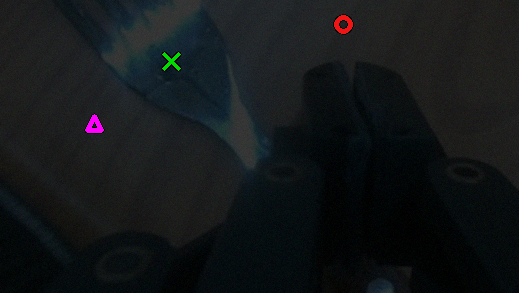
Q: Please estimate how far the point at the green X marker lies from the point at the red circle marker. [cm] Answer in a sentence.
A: The distance of the point at the green X marker from the point at the red circle marker is about 4.1 cm.
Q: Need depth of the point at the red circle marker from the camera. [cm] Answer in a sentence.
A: As far as I can tell, the point at the red circle marker is 11.0 cm from the camera.
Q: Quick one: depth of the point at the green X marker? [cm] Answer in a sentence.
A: The depth at the point at the green X marker is 10.8 cm.
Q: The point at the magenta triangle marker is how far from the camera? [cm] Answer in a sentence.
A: The z-distance from the camera to the point at the magenta triangle marker is 10.8 cm.
